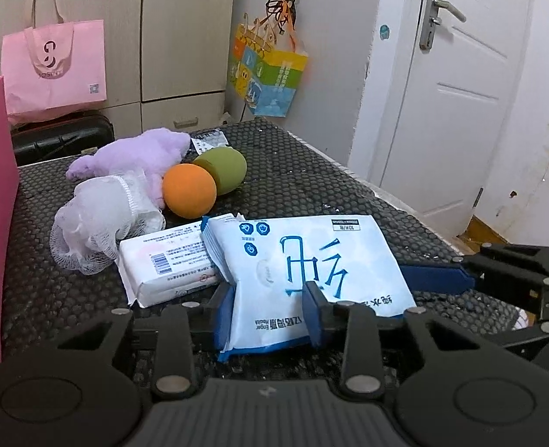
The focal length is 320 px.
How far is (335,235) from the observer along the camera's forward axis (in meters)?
0.193

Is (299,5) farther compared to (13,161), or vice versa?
(299,5)

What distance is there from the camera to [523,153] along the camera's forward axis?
44.30 inches

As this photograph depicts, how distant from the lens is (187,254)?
182 mm

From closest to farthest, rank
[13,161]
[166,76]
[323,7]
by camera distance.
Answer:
1. [13,161]
2. [323,7]
3. [166,76]

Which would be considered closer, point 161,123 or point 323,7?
point 323,7

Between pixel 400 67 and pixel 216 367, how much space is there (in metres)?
0.782

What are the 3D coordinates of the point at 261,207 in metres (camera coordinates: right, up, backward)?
(-0.010, 0.013, -0.267)

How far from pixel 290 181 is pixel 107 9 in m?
0.907

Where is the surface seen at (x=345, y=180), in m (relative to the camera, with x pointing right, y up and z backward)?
(0.072, 0.044, -0.325)

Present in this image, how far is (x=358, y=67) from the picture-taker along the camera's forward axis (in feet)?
2.201

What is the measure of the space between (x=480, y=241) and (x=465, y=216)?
18.9 centimetres

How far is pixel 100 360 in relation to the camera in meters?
0.063

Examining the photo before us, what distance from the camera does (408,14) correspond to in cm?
60.8

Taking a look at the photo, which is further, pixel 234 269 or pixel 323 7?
pixel 323 7

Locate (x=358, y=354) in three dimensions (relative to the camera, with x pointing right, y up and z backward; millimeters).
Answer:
(21, -33, -74)

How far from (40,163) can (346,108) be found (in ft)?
2.181

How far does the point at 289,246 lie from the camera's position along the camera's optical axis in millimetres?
178

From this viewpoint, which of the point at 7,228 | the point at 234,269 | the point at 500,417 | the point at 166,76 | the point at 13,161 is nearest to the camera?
the point at 500,417

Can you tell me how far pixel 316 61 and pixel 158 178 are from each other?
0.685 meters

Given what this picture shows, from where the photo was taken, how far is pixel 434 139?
0.913m

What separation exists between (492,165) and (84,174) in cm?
158.0

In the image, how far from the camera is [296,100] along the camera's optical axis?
2.892ft
